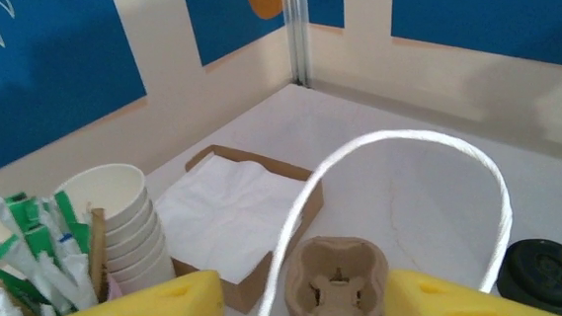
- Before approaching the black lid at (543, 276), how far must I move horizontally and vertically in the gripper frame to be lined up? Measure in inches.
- Right 10.1 in and down 9.0 in
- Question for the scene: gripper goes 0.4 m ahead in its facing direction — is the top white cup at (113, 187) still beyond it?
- Nope
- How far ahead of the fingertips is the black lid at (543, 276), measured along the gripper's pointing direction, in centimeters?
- 23.9 cm
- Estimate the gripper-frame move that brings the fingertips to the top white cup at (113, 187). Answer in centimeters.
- Left 19.2 cm, down 13.9 cm and forward 26.7 cm
